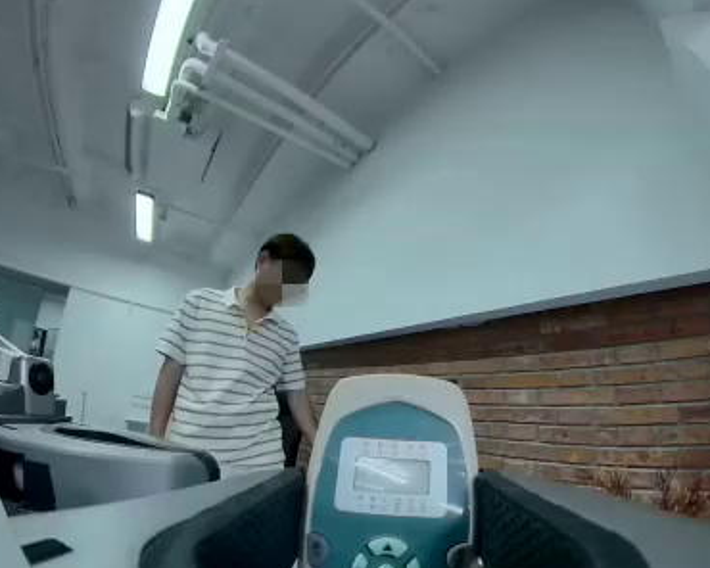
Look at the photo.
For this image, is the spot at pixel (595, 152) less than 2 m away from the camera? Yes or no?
yes
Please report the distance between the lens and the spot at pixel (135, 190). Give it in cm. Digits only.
283.0
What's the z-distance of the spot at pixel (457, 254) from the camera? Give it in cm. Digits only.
110.7
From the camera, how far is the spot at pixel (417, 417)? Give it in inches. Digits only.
3.5
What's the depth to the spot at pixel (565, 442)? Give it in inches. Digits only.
25.7
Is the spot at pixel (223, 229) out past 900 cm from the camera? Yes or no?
no
